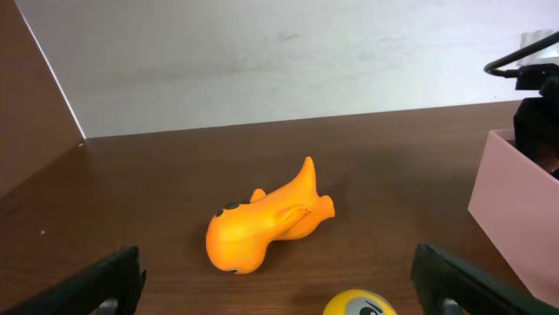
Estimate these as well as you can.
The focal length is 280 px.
- gripper-frame vertical shift to the yellow ball: 103mm down
- the yellow ball left-right relation to gripper: right
- the orange whale-like toy depth along approach from the jaw tips: 158mm
